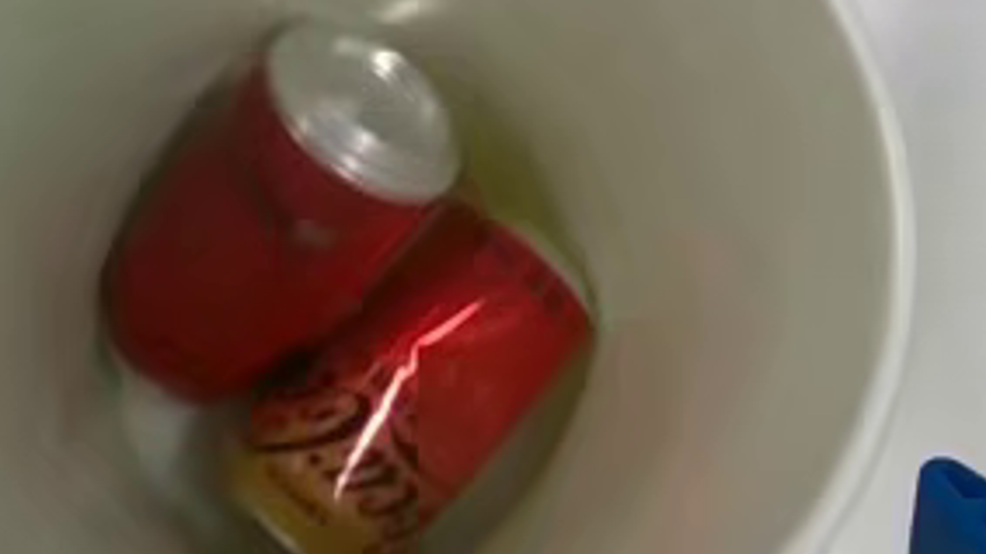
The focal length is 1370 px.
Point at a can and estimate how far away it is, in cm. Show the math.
Location: (472, 329)
Edge pixels: (273, 533), (549, 257)
Span in the image = sqrt((549 - 273)**2 + (533 - 257)**2) = 390 px
Actual span ~ 11.6 cm
Depth = focal length * actual span / span in the image = 1370 * 11.6 / 390 = 40.7 cm
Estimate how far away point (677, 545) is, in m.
0.30
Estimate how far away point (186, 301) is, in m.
0.40
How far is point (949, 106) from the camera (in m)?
0.54
